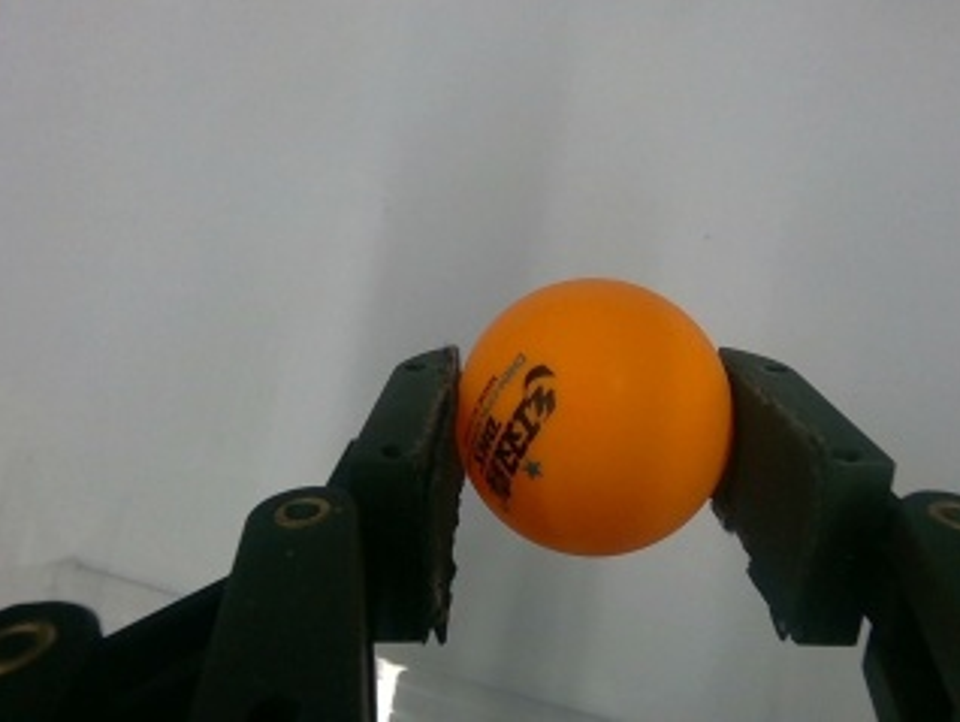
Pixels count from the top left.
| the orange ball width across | 3.4 cm |
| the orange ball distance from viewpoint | 7.4 cm |
